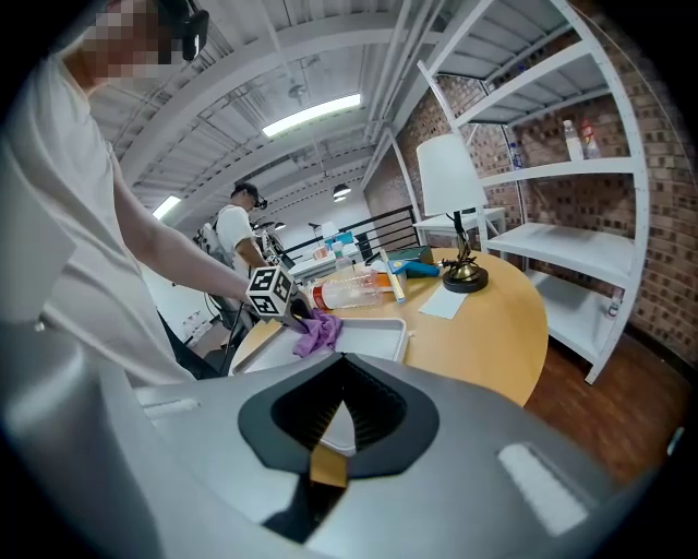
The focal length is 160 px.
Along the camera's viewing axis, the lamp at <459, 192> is 0.29m out.
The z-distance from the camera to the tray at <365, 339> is 0.34m.
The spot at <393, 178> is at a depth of 3.30m.
